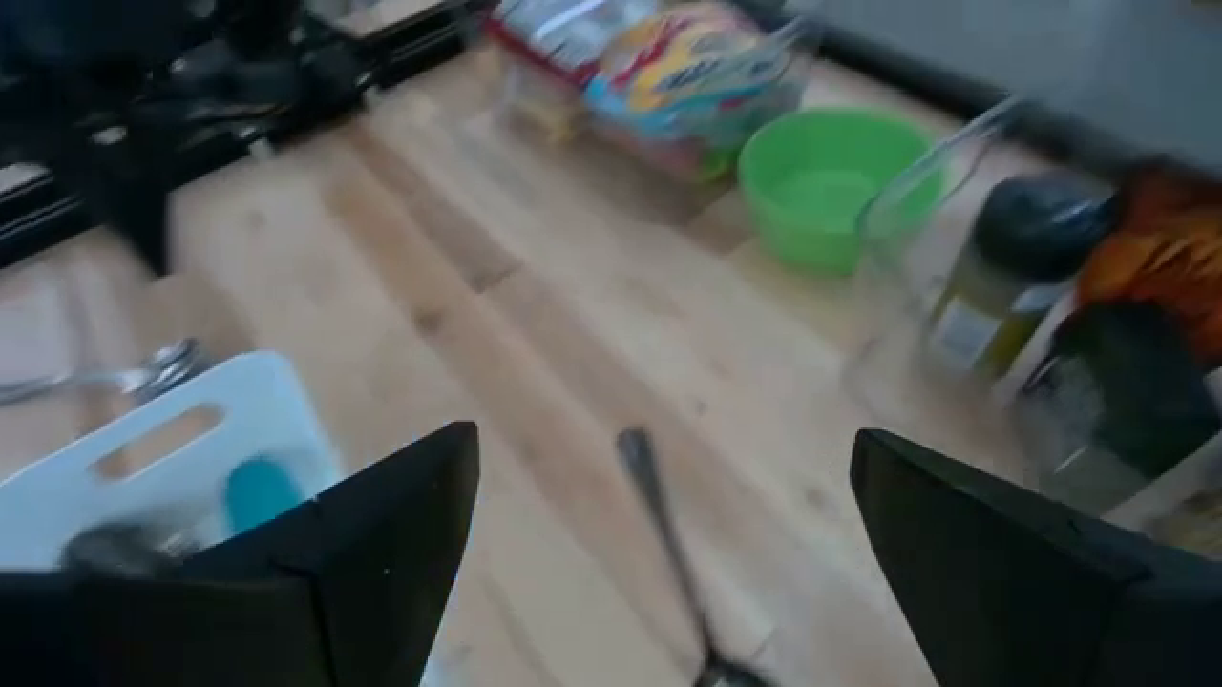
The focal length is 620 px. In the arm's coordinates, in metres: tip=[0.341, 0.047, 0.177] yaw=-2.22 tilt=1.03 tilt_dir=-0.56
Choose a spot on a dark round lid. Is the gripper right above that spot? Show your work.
Dark round lid: at (1041, 220)
Where the gripper would land: (703, 669)
Error right in the picture ≈ 0.149 m
Error up in the picture ≈ 0.139 m
Picture right, in the arm's axes = (cos(yaw), sin(yaw)) = (cos(-2.22), sin(-2.22)) = (-0.605, -0.797)
Picture up, in the arm's axes = (-sin(yaw), cos(yaw)) = (0.797, -0.605)
Move = error right × picture right + error up × picture up = 0.149 × (-0.605, -0.797) + 0.139 × (0.797, -0.605) = (0.021, -0.203) m
Goal = tip + move = (0.341, 0.047) + (0.021, -0.203) = (0.362, -0.156) m
Length of the move = √(0.021² + (-0.203)²) = 0.204 m
Lined up (within 0.02 m)? 0.204 ≥ 0.02, so no
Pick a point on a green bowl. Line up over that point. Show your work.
Green bowl: at (825, 155)
Where the gripper would land: (703, 669)
Error right in the picture ≈ 0.110 m
Error up in the picture ≈ 0.313 m
Picture right, in the arm's axes = (cos(yaw), sin(yaw)) = (cos(-2.22), sin(-2.22)) = (-0.605, -0.797)
Picture up, in the arm's axes = (-sin(yaw), cos(yaw)) = (0.797, -0.605)
Move = error right × picture right + error up × picture up = 0.110 × (-0.605, -0.797) + 0.313 × (0.797, -0.605) = (0.183, -0.277) m
Goal = tip + move = (0.341, 0.047) + (0.183, -0.277) = (0.524, -0.230) m
Length of the move = √(0.183² + (-0.277)²) = 0.332 m
Lined up already (within 0.02 m)? 0.332 ≥ 0.02, so no
